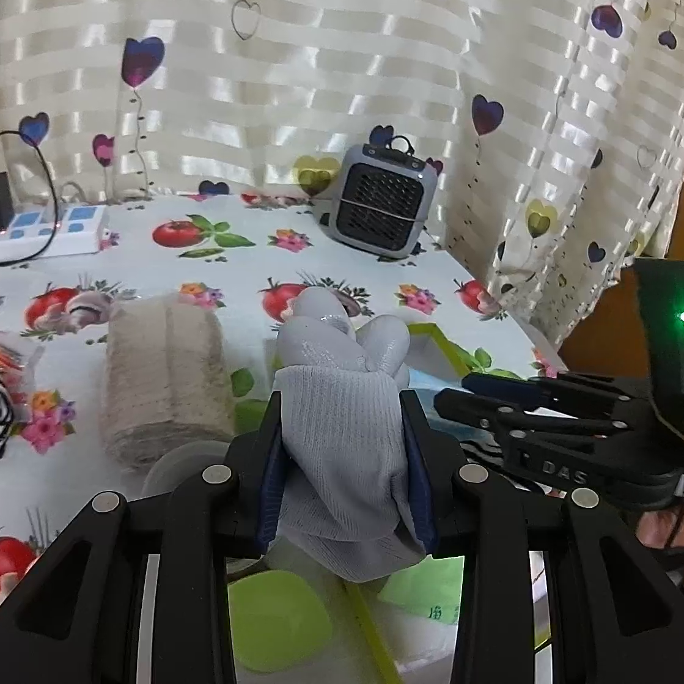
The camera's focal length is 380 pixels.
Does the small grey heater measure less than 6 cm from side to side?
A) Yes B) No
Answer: B) No
